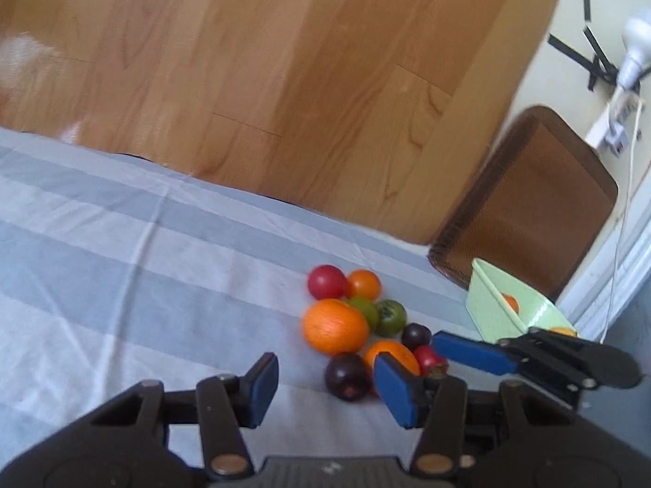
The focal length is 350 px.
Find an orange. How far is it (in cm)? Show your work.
Position in the image: (334, 328)
Endpoints: (306, 312), (363, 345)
Size in the image = √((363 - 306)² + (345 - 312)²) = 66 px
Real size ≈ 4.0 cm
Distance = focal length × real size / size in the image = 350 × 4.0 / 66 = 21.2 cm
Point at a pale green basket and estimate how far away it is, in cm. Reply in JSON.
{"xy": [492, 315], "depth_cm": 33.6}
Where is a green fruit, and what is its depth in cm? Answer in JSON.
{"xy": [394, 319], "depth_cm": 25.3}
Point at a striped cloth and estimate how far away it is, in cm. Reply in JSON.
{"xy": [99, 273], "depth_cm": 17.7}
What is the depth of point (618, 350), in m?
0.161
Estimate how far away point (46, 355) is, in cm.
12.0
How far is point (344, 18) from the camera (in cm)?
31.7
